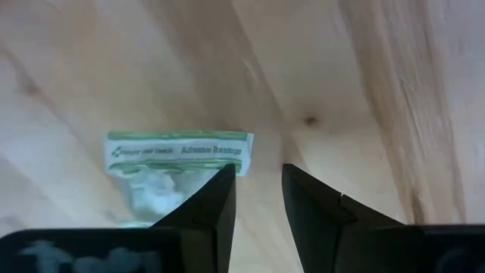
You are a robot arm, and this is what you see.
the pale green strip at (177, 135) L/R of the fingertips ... left
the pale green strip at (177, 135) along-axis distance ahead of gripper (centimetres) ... 0.6
